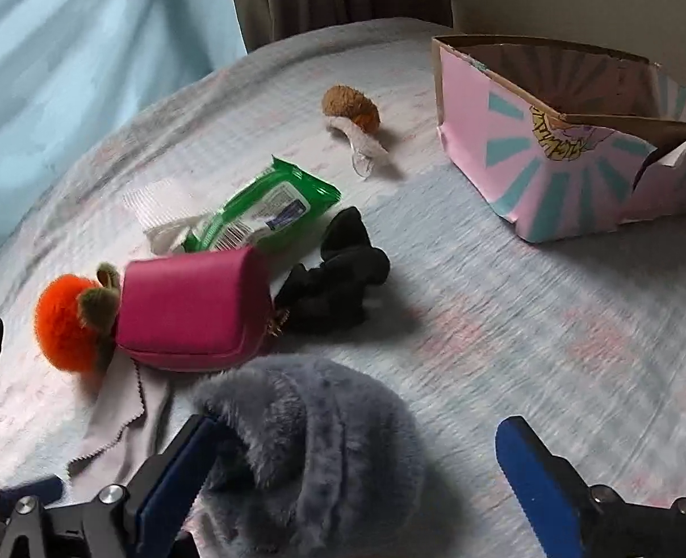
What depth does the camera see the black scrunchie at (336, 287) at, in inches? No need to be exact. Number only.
8
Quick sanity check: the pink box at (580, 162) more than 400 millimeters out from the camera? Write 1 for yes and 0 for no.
0
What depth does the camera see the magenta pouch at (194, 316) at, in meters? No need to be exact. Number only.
0.18
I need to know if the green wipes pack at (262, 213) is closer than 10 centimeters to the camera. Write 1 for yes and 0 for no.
0
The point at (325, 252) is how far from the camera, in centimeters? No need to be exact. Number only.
21
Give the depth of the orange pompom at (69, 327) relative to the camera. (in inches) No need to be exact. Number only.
7
